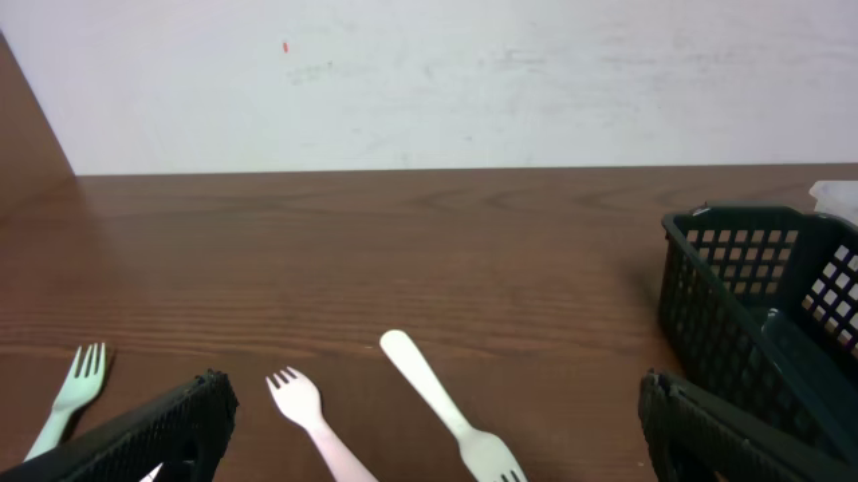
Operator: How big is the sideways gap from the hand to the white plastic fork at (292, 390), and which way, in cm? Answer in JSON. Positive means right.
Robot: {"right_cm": -9.4}
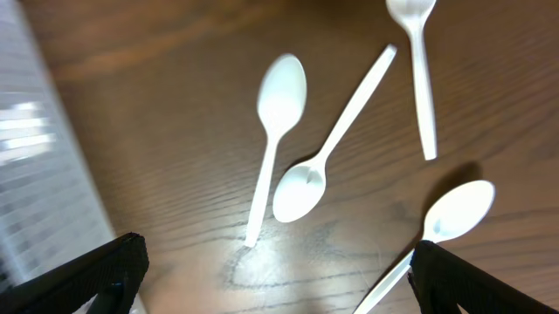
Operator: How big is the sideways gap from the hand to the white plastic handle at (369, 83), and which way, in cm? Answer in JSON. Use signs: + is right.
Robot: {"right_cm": 7.2}
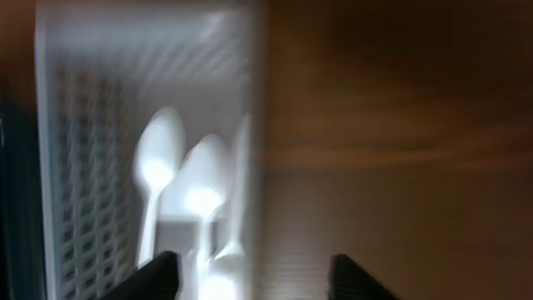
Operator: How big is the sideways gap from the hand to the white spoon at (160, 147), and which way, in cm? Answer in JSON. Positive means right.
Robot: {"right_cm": -8.4}
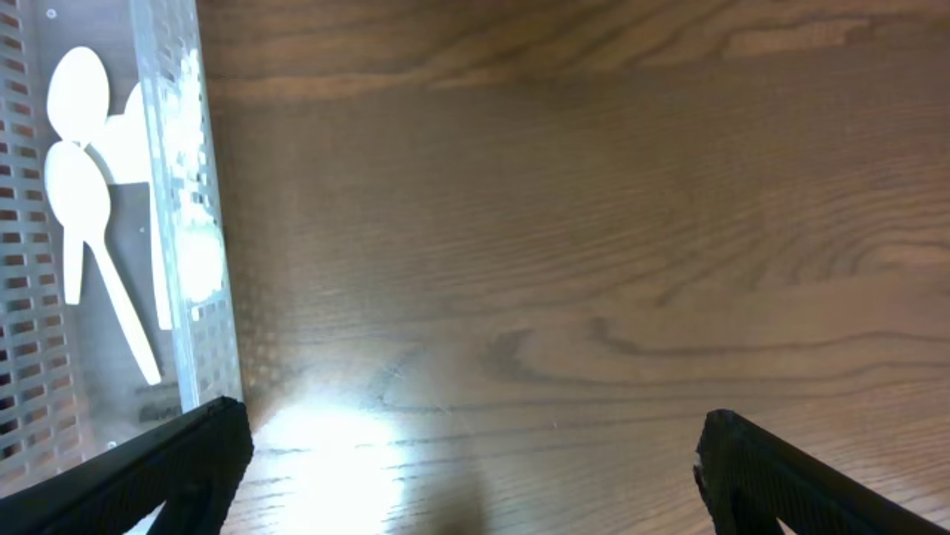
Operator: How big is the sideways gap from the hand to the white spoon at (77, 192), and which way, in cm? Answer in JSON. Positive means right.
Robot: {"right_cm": -25.8}
